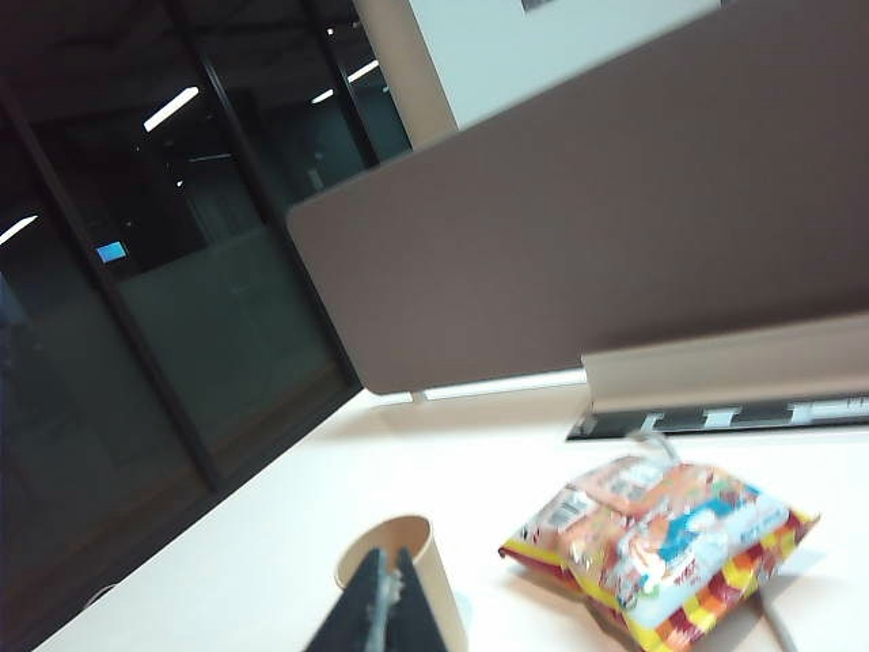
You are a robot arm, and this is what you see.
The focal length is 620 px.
Q1. What is the projected distance from the fingertips to the paper cup seen at (399, 533) along the approach direction?
[1] 25.3 centimeters
[2] 73.5 centimeters
[3] 43.1 centimeters
A1. 1

